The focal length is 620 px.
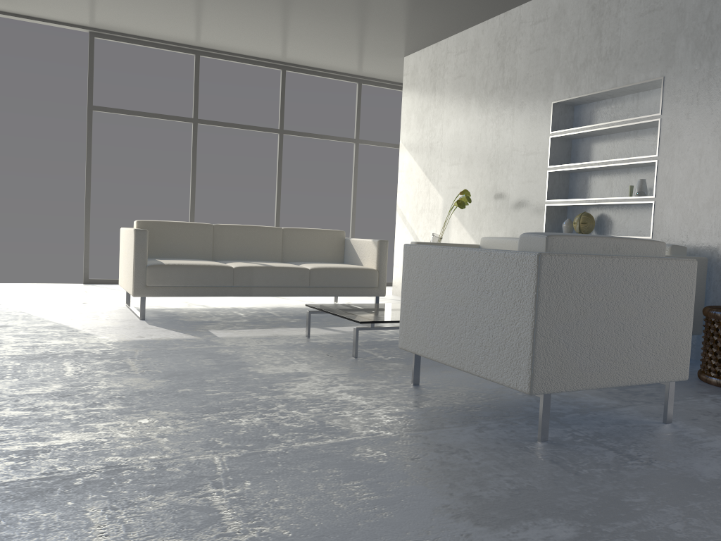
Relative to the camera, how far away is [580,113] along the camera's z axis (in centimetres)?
466

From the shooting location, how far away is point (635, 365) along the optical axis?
2109mm

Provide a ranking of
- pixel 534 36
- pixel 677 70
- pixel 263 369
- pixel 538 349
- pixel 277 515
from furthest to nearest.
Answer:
pixel 534 36 → pixel 677 70 → pixel 263 369 → pixel 538 349 → pixel 277 515

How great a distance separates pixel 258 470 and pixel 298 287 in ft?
9.75

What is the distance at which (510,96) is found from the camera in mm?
5045

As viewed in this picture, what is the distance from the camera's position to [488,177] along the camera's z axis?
526 centimetres

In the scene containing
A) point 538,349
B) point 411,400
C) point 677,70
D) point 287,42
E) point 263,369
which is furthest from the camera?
point 287,42

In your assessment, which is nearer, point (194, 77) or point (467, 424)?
point (467, 424)

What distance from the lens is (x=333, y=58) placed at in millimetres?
6721

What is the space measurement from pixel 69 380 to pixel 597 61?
12.4ft

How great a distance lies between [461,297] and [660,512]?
0.95m

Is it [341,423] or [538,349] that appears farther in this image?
[341,423]

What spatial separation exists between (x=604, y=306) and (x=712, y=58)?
232 centimetres

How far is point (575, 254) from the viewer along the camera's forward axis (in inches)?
77.0

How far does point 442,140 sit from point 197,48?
2777mm

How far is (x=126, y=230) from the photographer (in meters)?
4.37

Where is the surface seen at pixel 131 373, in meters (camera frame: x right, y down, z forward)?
(-0.95, 0.43, 2.60)

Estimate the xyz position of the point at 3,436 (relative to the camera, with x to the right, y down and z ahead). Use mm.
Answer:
(-1016, 472, 1779)

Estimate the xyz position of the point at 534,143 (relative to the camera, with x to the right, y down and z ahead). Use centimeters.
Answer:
(133, -97, 479)

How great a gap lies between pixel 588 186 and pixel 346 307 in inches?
84.1

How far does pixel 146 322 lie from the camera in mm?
3960

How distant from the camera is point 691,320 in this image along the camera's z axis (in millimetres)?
2224

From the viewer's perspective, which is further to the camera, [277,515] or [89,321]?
[89,321]
